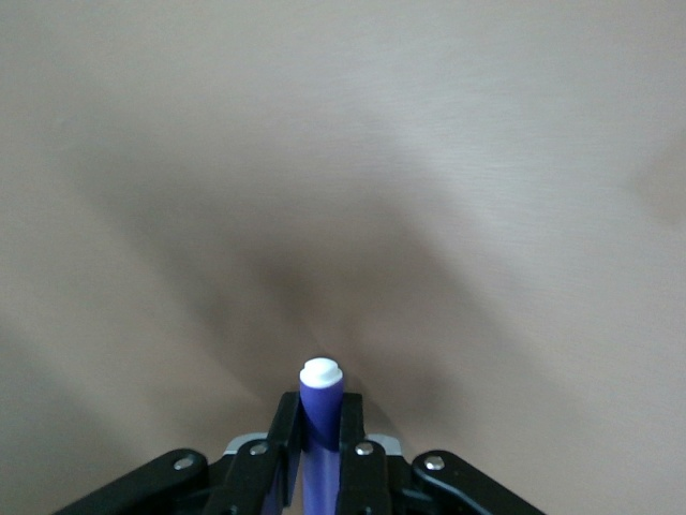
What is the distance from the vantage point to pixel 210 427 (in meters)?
0.173

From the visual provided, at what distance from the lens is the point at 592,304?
14.8 centimetres

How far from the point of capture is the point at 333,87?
0.469 feet

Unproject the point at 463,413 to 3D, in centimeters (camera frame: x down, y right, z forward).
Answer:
(5.9, 4.6, 16.1)

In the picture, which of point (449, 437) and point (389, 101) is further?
point (449, 437)

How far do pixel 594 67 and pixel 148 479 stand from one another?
0.178 meters

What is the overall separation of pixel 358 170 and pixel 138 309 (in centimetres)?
10.3

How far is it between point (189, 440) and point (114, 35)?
15.9cm

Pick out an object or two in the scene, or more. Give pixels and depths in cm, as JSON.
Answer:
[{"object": "white cap", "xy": [321, 374], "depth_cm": 14.3}]

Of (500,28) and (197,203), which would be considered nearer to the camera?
(500,28)

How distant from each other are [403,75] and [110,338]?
15.3cm

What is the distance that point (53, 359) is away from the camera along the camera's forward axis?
0.571 feet

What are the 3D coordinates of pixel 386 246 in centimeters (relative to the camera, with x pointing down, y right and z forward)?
(-0.6, 1.5, 15.2)

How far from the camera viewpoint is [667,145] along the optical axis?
0.447ft

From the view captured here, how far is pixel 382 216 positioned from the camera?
0.491 ft

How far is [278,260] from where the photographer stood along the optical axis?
15.7cm

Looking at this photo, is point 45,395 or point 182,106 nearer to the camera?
point 182,106

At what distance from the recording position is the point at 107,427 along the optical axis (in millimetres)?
178
